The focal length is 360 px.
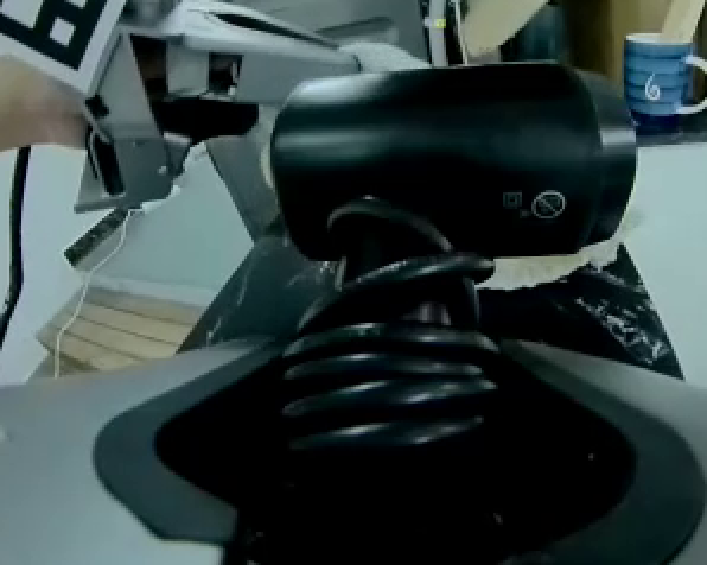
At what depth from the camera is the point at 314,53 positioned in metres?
0.154

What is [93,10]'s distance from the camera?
0.094m

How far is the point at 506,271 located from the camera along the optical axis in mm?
199

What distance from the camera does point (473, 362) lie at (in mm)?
97

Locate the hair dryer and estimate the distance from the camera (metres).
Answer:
[449, 160], 0.098 metres

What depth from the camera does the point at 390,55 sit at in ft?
0.588

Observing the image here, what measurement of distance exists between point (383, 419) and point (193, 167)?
2.371 m

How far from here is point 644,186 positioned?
0.802 ft

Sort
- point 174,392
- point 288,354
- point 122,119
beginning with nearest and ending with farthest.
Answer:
1. point 174,392
2. point 288,354
3. point 122,119

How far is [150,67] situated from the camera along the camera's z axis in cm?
13.0

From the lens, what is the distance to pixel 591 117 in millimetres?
87

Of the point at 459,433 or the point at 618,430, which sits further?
the point at 459,433

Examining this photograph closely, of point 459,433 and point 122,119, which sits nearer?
point 459,433

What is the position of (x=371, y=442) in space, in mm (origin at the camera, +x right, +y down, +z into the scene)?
(4, 38, 88)

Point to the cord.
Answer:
(390, 383)

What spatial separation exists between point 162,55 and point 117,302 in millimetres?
1619

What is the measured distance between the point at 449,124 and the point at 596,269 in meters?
0.153

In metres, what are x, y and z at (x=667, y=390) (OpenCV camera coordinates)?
(0.068, 0.030, 0.066)

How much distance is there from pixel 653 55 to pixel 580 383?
36.1 cm
